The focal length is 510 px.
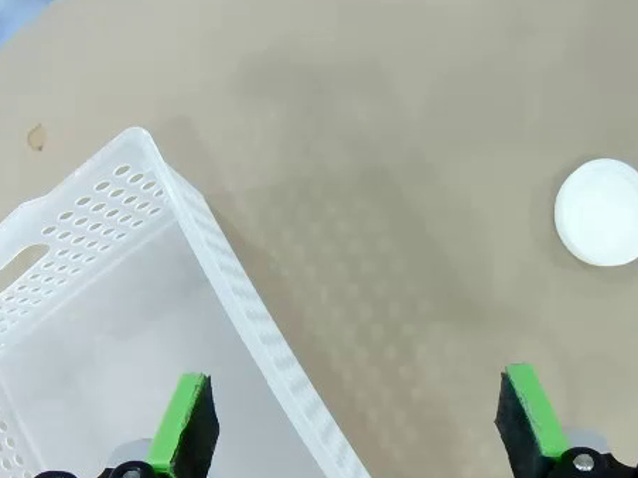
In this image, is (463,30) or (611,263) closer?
(611,263)

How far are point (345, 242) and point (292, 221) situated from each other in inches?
1.18

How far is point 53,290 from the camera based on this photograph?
0.268 meters

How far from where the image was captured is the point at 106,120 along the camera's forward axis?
0.290 metres

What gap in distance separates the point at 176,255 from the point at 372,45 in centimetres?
15.6

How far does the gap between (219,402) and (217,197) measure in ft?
0.355

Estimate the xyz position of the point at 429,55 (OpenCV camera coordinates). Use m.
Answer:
(0.059, -0.099, 0.261)

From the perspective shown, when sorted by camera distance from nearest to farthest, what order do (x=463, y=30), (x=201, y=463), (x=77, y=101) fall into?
1. (x=201, y=463)
2. (x=463, y=30)
3. (x=77, y=101)

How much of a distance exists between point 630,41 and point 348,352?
237 millimetres

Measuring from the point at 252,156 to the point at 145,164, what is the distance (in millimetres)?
71

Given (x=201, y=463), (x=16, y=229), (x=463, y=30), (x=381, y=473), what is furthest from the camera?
(x=463, y=30)

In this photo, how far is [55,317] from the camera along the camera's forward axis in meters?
0.280

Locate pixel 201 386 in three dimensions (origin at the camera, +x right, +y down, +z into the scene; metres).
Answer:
(-0.030, 0.038, 0.126)

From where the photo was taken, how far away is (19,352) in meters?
0.282

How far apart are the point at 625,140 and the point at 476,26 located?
0.104 meters

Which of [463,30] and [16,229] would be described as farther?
[463,30]

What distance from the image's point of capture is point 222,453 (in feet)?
0.828

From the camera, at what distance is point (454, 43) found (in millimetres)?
260

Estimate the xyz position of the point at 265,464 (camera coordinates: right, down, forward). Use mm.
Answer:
(-29, 117, 248)

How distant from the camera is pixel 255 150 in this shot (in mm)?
270

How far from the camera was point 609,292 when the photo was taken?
0.751ft

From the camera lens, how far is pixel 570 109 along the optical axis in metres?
0.244
